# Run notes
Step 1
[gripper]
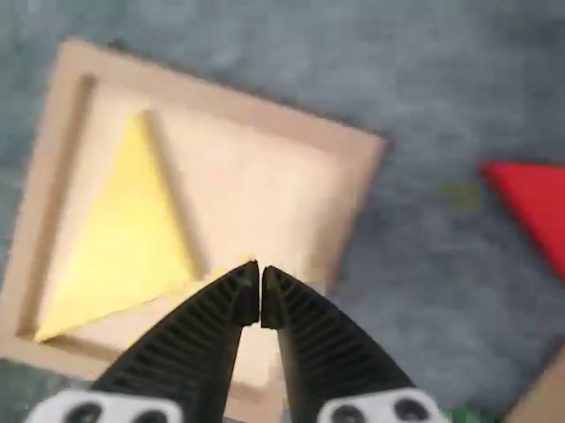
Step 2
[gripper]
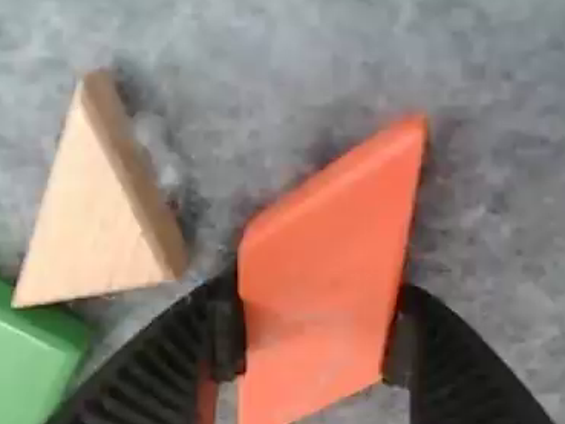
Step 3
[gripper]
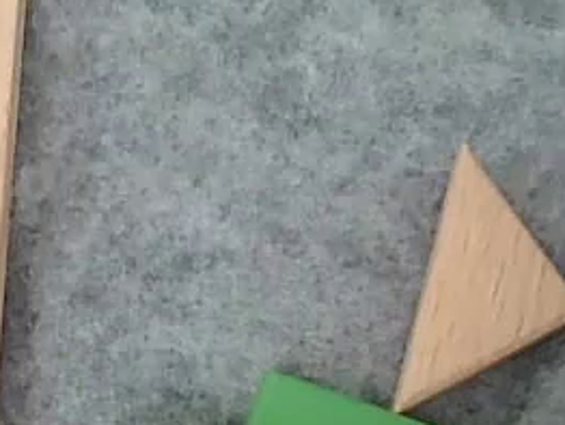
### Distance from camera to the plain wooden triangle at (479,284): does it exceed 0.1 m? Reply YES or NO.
YES

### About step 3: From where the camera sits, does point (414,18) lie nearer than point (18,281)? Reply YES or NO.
NO

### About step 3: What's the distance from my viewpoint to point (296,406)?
about 0.15 m

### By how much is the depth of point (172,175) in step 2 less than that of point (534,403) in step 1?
0.05 m

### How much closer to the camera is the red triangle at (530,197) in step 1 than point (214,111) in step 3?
0.03 m

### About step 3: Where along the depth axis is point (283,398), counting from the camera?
about 0.15 m

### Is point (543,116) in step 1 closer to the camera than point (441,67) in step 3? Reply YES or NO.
YES

